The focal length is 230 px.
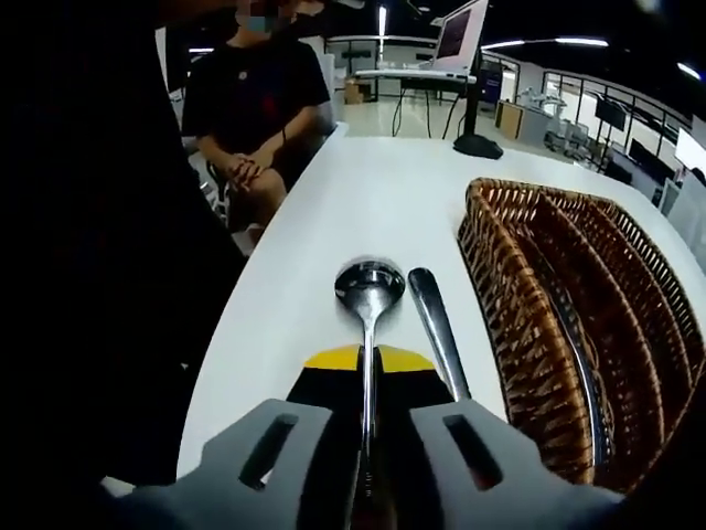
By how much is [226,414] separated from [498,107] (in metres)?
5.819

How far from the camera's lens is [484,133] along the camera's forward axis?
3743 millimetres

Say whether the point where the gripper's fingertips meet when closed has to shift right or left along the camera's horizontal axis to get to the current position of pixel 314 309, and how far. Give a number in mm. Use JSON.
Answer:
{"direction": "left", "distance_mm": 43}

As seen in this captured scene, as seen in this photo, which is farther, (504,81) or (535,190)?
(504,81)

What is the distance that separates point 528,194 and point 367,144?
0.316m

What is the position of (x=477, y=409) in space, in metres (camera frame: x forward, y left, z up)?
(0.053, -0.034, -0.050)

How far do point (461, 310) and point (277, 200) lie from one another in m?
0.493

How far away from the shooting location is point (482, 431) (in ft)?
0.142

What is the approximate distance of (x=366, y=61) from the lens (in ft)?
15.629

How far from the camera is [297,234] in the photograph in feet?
0.669

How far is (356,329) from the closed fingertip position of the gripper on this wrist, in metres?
0.018

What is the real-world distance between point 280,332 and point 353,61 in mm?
6772

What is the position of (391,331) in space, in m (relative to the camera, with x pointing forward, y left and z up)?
(0.130, -0.015, -0.050)

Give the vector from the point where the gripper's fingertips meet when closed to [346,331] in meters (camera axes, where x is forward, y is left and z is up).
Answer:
(0.003, 0.022, 0.005)

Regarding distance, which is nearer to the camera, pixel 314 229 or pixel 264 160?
pixel 314 229

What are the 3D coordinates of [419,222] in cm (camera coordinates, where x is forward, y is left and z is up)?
(21.4, -5.1, 2.2)

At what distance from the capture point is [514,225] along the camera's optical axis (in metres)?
0.196

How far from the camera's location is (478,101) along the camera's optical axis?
528mm

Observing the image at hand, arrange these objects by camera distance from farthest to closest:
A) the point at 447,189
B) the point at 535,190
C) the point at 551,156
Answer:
the point at 551,156 > the point at 447,189 > the point at 535,190

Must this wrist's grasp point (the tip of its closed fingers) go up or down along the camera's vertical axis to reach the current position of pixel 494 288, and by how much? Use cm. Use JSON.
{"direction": "up", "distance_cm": 2.9}

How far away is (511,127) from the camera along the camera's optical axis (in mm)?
3609

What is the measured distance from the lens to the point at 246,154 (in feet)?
1.911

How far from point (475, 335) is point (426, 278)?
0.174ft

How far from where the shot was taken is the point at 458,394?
96 millimetres

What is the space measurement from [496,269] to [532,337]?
0.050 metres

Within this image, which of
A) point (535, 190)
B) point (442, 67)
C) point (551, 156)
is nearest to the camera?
point (535, 190)
